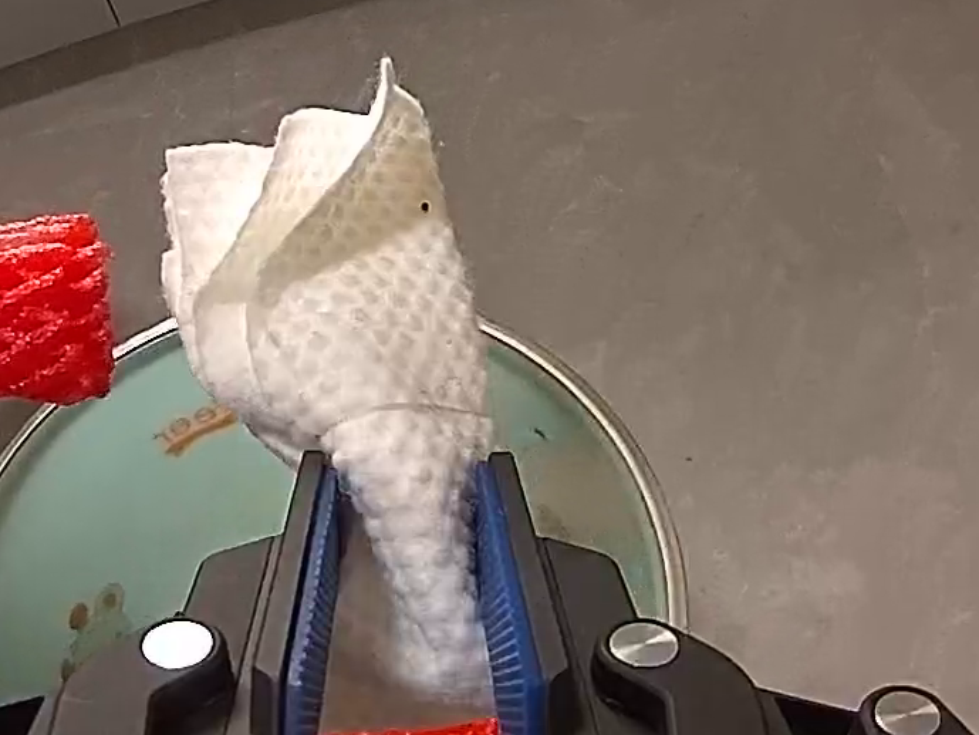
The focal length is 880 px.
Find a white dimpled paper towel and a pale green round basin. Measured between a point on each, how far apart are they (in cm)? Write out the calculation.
White dimpled paper towel: pixel (320, 296), depth ≈ 12.7 cm
Pale green round basin: pixel (91, 533), depth ≈ 29.4 cm
Gap in the image plane ≈ 13.6 cm
Depth gap = 29.4 − 12.7 = 16.7 cm
Straight-line distance = √(gap in the image plane² + depth gap²) = √(13.6² + 16.7²) = 21.5 cm
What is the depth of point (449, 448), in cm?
11.9
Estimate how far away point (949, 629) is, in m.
0.49
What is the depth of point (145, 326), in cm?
85.4
